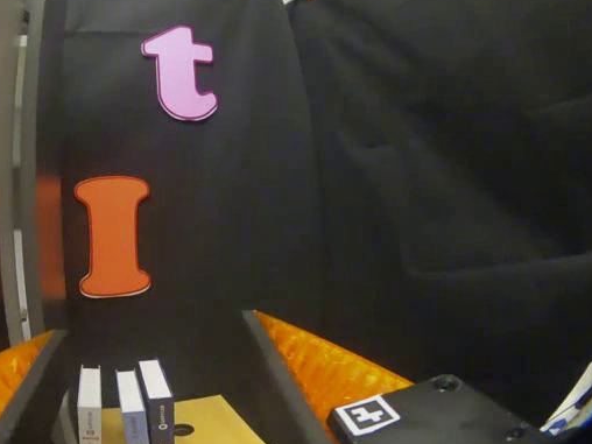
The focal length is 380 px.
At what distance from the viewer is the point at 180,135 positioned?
0.80 meters

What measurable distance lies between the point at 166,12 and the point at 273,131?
1.476 ft

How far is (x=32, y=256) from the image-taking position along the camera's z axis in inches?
10.56

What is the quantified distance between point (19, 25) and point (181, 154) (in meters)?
0.56

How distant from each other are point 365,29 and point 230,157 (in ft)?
1.81

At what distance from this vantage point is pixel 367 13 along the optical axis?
0.88 meters

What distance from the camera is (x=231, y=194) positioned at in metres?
0.87

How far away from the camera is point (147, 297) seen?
0.77 metres

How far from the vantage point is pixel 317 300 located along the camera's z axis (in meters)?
1.01

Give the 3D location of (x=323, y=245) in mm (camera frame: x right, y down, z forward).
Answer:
(76, 71, 1013)

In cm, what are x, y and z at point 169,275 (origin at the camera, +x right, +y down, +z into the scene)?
(-27.3, 14.0, 79.5)

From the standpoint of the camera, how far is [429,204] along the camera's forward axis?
83.9cm

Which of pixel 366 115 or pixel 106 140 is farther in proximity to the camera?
pixel 366 115

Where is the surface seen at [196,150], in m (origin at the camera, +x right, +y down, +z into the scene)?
(-0.225, -0.184, 0.817)

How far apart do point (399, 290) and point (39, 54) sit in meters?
0.89

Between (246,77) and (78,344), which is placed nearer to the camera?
(78,344)

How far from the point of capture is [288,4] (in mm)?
1048

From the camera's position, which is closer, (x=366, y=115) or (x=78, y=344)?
(x=78, y=344)

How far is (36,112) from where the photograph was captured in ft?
0.86

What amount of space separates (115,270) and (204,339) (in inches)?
11.66

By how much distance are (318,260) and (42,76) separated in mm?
832
